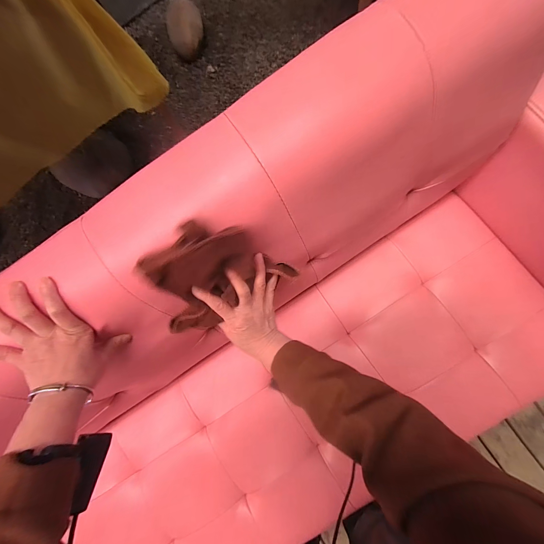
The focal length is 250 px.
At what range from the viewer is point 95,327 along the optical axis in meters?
0.33

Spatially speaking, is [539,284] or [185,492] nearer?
[539,284]

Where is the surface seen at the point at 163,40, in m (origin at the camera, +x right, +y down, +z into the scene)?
(-0.512, -1.092, 1.205)

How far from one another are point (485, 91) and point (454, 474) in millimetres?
452

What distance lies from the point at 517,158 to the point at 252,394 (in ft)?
2.53

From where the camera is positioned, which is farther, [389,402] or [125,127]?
[125,127]

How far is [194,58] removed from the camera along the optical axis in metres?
1.15

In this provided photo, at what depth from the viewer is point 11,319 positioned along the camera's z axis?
11.76 inches

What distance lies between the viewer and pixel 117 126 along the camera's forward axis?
1.08m

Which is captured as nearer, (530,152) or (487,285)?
(530,152)

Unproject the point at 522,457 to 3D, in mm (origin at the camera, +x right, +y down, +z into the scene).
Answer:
(821, 609, 835)

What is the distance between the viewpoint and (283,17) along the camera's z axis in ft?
3.67

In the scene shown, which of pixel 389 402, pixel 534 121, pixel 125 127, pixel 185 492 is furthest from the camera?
pixel 125 127

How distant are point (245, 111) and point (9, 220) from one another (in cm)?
139.7

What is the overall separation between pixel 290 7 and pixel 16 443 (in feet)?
5.30

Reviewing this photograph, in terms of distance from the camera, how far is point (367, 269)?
638mm

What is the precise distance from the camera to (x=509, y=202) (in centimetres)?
56.1

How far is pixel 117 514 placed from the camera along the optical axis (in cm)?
65.3

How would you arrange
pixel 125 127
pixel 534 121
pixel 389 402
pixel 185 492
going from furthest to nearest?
pixel 125 127
pixel 185 492
pixel 534 121
pixel 389 402

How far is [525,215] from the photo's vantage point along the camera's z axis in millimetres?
550

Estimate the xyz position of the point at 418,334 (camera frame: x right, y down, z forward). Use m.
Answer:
(0.351, 0.150, 0.611)

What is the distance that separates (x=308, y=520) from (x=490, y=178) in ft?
2.96

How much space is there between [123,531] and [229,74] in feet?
5.33
